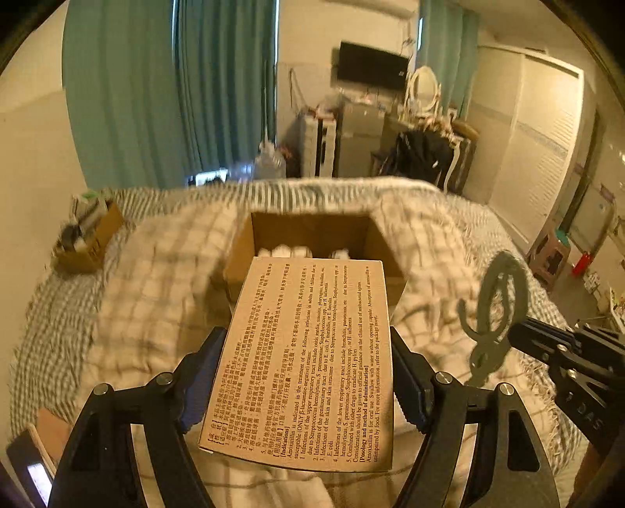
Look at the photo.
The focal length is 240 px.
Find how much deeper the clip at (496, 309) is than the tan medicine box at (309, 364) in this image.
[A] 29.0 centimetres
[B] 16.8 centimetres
A
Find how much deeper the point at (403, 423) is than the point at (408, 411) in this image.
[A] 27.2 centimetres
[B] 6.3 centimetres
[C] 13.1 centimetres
C
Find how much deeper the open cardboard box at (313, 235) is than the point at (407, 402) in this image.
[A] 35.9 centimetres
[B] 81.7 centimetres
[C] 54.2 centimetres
A
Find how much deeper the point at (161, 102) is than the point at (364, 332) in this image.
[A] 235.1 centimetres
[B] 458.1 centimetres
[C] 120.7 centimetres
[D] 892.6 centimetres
C
